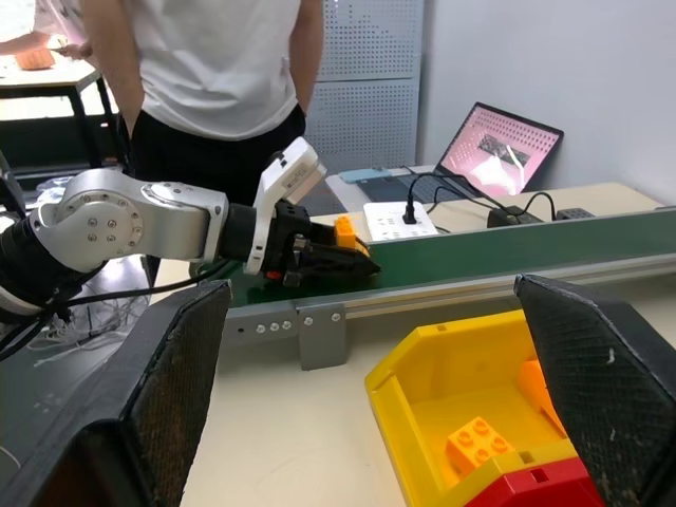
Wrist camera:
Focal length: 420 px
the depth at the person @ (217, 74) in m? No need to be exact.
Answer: Approximately 0.78m
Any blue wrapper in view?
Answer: No
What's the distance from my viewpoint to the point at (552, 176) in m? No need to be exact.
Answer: Approximately 0.95m
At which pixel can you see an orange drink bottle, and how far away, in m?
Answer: Not found
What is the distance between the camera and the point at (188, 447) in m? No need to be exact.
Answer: Approximately 0.07m
